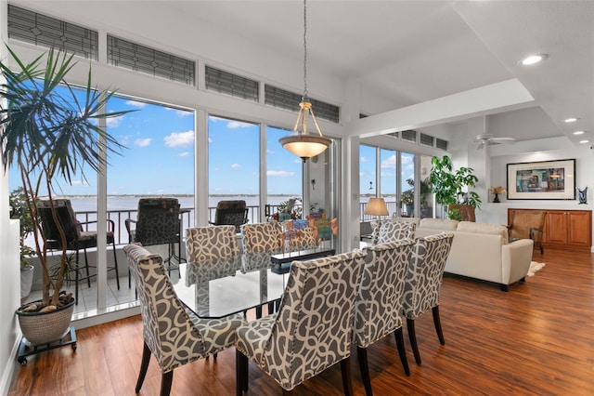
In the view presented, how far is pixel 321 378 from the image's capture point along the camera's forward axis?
215 centimetres

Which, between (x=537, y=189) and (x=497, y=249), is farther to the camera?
(x=537, y=189)

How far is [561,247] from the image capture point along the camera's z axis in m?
7.07

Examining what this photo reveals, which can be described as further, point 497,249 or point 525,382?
point 497,249

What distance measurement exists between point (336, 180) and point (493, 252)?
2894 mm

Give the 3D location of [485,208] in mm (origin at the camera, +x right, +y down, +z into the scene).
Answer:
(5398, 305, 8320)

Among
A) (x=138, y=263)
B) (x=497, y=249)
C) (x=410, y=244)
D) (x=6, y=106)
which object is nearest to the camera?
(x=138, y=263)

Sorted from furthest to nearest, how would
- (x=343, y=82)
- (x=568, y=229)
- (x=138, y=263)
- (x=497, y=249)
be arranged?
1. (x=568, y=229)
2. (x=343, y=82)
3. (x=497, y=249)
4. (x=138, y=263)

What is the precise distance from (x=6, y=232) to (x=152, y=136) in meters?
1.98

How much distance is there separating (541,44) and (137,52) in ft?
12.5

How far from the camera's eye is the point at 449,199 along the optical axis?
8305 mm

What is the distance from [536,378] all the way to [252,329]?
2.10 metres

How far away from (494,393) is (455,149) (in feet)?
27.2

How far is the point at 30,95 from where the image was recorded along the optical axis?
216cm

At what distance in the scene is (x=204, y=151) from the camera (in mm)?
3873

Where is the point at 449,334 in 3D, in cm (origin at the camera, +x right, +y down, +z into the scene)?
(147, 131, 280)

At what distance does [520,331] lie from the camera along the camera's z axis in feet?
9.31

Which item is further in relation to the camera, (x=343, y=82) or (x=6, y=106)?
(x=343, y=82)

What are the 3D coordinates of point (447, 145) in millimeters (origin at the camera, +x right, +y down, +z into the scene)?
(4679, -1627, 9031)

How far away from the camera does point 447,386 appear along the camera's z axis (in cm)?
203

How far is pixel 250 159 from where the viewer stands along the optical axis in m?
4.62

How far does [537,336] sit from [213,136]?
14.1 feet

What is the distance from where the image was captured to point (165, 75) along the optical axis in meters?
3.60
